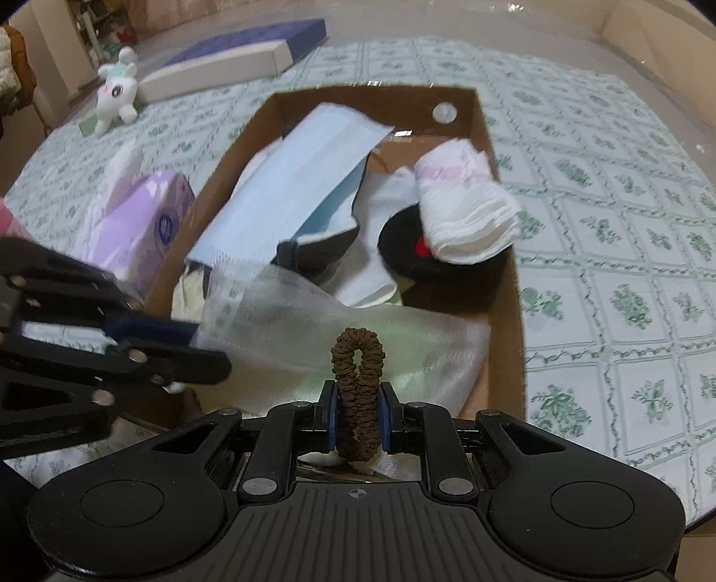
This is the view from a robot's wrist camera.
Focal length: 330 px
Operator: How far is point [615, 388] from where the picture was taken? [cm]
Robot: Depth: 19.0 cm.
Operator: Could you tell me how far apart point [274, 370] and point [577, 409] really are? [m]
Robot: 0.198 m or so.
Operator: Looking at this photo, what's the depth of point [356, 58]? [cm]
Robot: I'd estimate 47.2 cm.
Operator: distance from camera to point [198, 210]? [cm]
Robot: I'd say 22.0 cm.
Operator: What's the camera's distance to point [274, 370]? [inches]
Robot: Depth: 6.0 in.
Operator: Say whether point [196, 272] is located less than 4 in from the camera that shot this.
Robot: no
